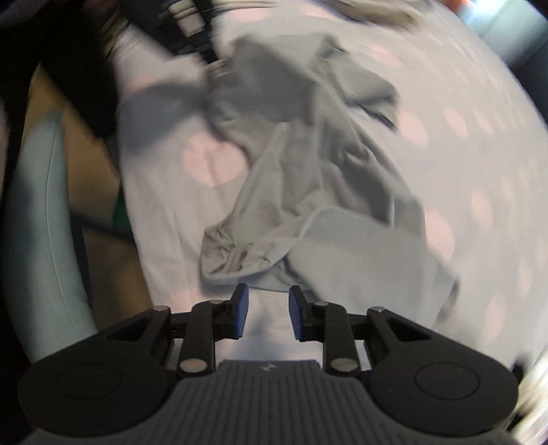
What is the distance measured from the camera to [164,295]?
0.206 meters

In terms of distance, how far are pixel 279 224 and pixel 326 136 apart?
10.0 centimetres

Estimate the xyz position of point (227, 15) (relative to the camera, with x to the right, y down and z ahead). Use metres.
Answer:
(-0.077, -0.373, 0.315)

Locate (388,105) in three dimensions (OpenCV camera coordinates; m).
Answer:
(0.160, -0.174, 0.292)

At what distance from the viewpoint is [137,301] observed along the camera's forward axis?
70.2 cm

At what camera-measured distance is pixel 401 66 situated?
0.336m

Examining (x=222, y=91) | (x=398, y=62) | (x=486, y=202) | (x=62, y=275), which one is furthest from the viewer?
(x=398, y=62)

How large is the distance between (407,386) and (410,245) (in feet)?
0.693

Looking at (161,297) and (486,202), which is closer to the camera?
(161,297)

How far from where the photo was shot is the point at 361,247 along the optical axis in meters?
0.223

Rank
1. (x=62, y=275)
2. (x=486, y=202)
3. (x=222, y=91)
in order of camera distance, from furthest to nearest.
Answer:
(x=486, y=202)
(x=222, y=91)
(x=62, y=275)

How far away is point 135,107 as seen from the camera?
0.248 m

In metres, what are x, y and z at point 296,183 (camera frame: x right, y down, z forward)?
(0.022, -0.045, 0.232)

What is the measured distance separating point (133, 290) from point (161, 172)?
2.067ft

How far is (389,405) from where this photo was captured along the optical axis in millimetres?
41

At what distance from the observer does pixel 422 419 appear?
1.35 inches

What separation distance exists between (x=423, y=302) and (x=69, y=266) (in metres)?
0.340

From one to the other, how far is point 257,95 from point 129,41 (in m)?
0.281

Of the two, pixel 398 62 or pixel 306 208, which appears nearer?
pixel 306 208

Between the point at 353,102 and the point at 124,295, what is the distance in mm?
799

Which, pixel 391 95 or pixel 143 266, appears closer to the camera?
pixel 143 266

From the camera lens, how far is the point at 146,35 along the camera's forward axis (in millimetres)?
148

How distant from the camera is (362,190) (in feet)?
0.761
